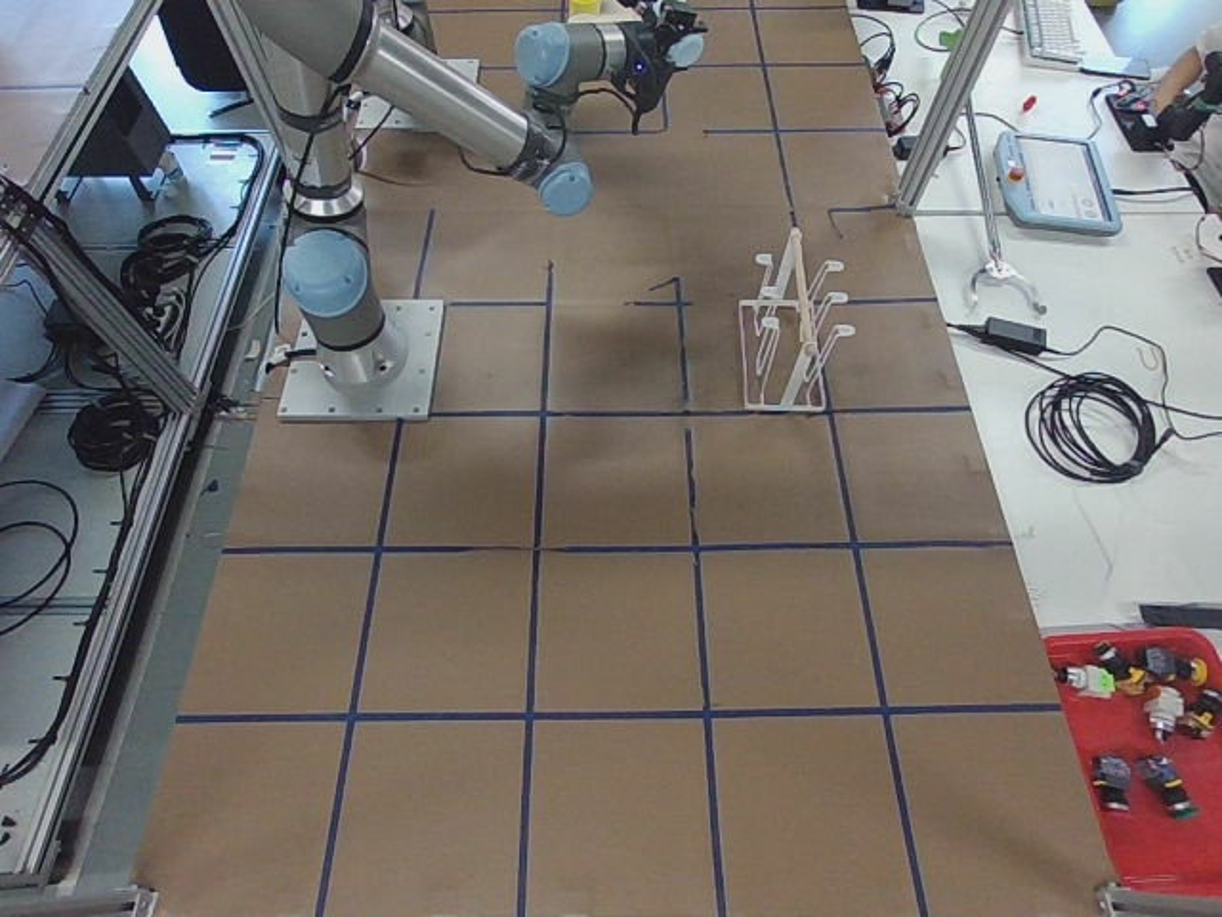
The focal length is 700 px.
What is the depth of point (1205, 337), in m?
1.340
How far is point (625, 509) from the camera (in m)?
1.095
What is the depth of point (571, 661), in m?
0.980
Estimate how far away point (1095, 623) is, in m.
1.070
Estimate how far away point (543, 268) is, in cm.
134.5
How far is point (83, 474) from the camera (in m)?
1.867
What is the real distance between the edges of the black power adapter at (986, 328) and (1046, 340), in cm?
11.1
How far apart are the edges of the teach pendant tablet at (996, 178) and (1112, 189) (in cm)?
23.7
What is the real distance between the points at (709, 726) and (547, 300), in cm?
78.0
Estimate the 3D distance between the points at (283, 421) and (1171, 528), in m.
1.466
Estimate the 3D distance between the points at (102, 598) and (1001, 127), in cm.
240.4
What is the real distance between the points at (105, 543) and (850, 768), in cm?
180.9
